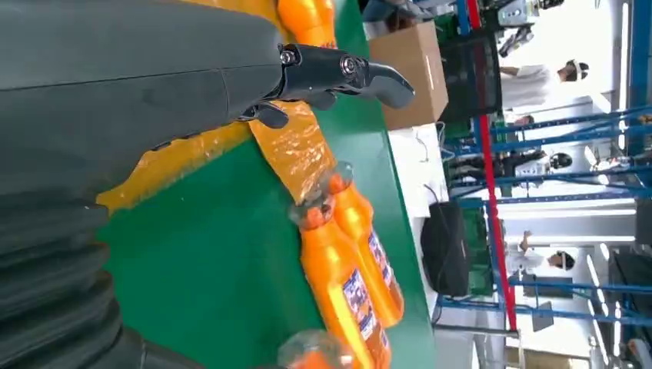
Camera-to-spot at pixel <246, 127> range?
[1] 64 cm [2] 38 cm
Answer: [2] 38 cm
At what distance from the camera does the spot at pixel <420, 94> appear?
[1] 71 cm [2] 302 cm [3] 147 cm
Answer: [1] 71 cm
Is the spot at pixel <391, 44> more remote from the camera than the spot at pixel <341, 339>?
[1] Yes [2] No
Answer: [1] Yes
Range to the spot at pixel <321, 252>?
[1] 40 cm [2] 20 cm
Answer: [1] 40 cm
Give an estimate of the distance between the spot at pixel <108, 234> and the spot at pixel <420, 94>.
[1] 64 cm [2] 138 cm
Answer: [1] 64 cm
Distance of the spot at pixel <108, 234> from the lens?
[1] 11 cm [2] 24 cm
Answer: [2] 24 cm
